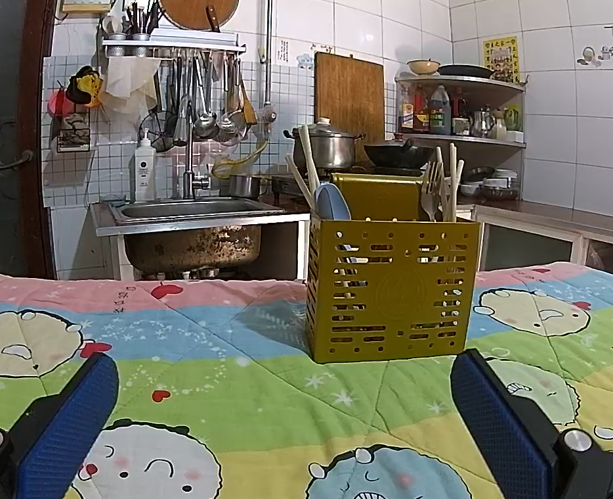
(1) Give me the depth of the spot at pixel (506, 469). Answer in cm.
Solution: 7.2 centimeters
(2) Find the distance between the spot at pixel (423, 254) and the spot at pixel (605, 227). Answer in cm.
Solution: 150.1 centimeters
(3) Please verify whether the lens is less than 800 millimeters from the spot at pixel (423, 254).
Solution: yep
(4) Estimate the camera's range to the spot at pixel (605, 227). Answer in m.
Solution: 1.335 meters
